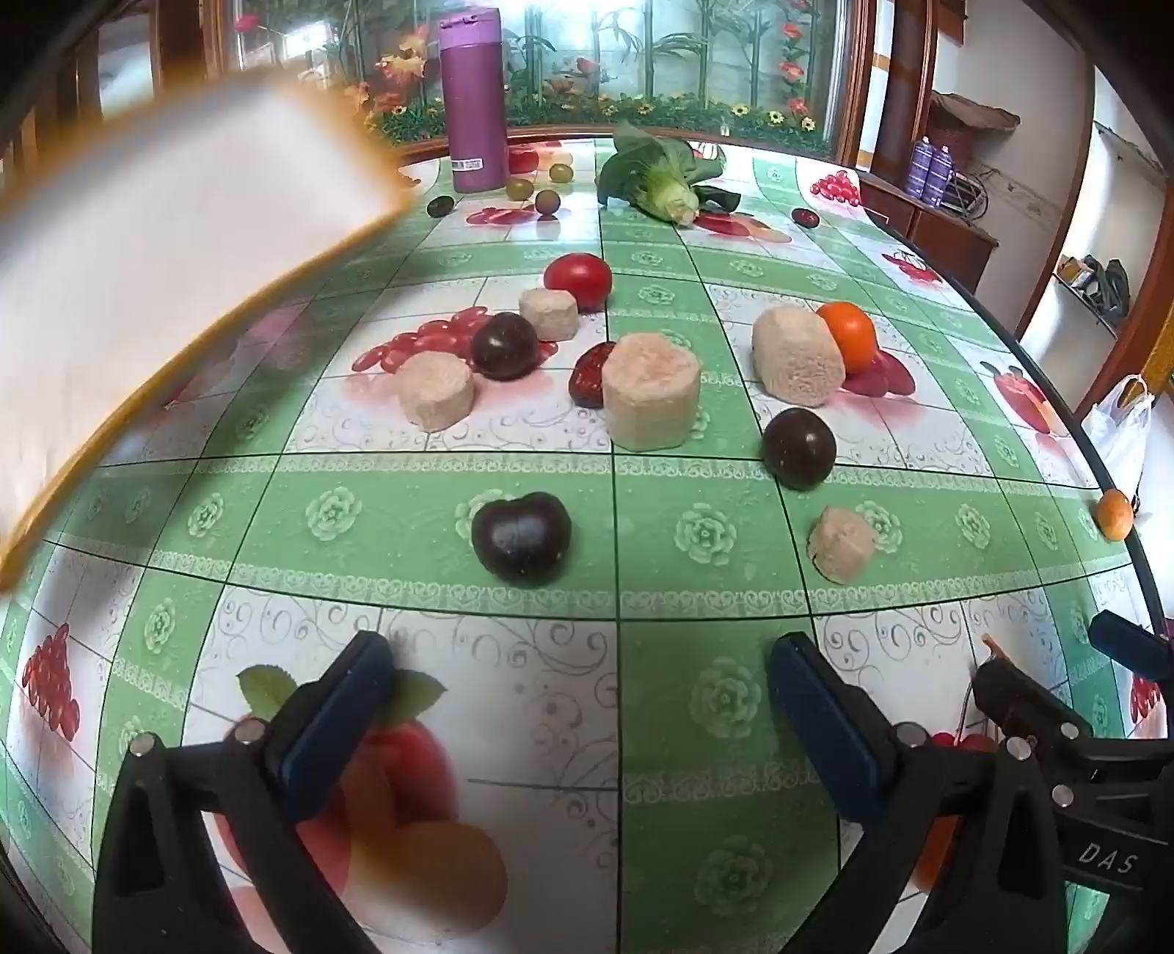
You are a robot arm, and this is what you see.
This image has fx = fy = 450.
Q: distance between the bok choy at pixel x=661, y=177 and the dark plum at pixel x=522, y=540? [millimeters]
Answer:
329 millimeters
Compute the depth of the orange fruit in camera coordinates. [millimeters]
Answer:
166 millimeters
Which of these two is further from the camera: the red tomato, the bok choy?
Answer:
the bok choy
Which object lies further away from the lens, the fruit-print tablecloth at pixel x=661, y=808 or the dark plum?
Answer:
the dark plum
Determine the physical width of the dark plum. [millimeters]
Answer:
27 millimeters
